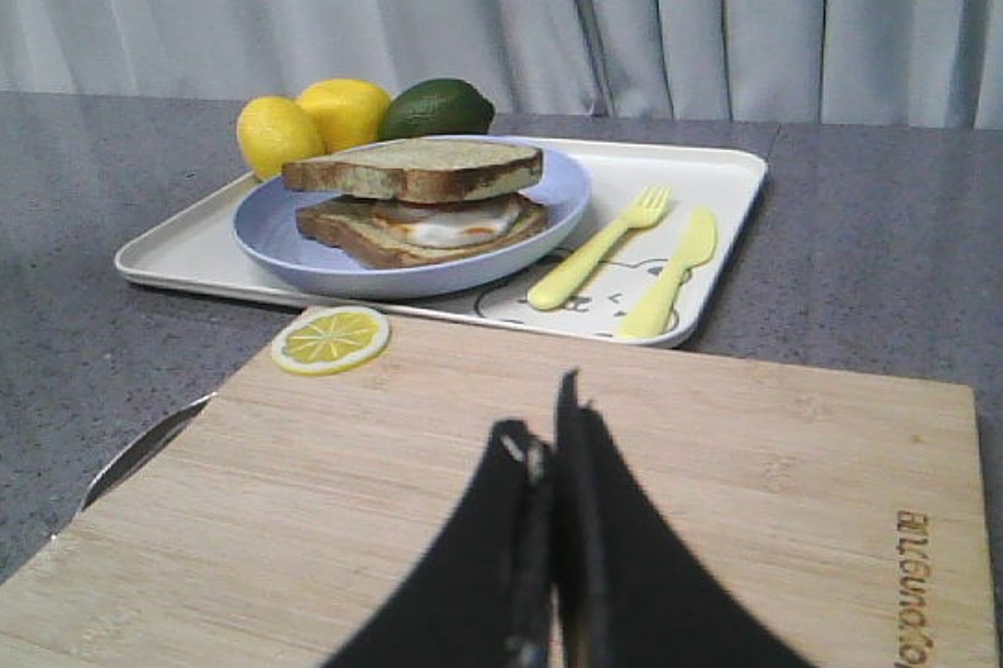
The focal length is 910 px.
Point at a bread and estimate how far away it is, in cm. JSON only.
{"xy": [421, 169], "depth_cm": 50.4}
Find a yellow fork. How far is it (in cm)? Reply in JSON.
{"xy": [561, 284], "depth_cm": 50.7}
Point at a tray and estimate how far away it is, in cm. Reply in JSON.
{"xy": [191, 252], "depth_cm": 59.9}
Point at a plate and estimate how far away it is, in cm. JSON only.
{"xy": [387, 284], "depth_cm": 48.4}
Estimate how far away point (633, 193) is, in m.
0.628
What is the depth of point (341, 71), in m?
0.877
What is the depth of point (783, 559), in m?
0.307
